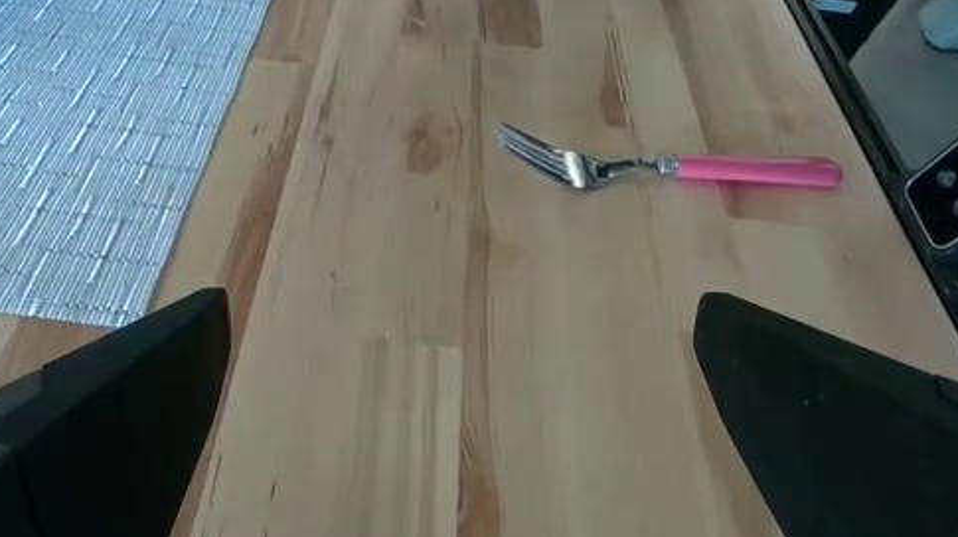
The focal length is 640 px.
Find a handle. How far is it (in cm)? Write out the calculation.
Location: (718, 168)
Edge pixels: (676, 169), (842, 173)
Span in pixels = √((842 - 676)² + (173 - 169)²) = 166 px
Physical span ≈ 9.2 cm
Distance = focal length × physical span / span in pixels = 640 × 9.2 / 166 = 35.5 cm
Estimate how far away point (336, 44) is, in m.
0.381
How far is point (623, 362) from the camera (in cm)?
26.5
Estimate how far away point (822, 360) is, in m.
0.079
